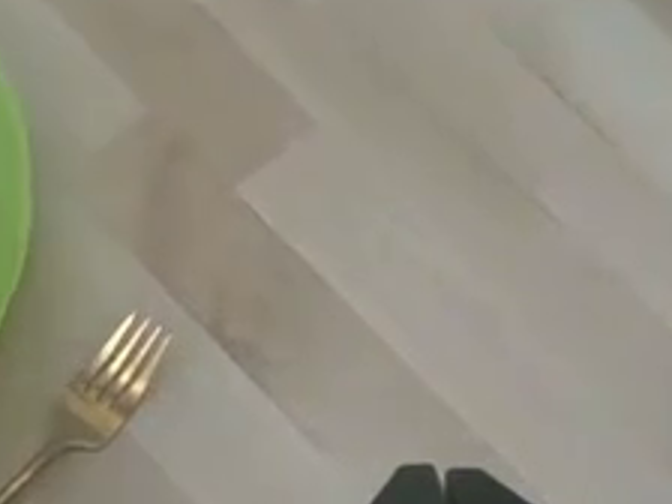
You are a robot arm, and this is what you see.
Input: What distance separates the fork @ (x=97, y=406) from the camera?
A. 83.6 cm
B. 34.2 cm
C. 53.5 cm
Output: B.
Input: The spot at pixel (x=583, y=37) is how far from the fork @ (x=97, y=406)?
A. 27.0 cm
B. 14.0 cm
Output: A.
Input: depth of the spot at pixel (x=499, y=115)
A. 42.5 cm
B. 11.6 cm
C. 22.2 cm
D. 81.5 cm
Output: A.
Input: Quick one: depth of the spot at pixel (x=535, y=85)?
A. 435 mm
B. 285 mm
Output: A.
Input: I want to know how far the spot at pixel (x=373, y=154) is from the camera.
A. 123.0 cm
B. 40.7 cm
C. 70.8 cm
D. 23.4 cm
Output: B.
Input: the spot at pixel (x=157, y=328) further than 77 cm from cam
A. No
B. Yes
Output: A.
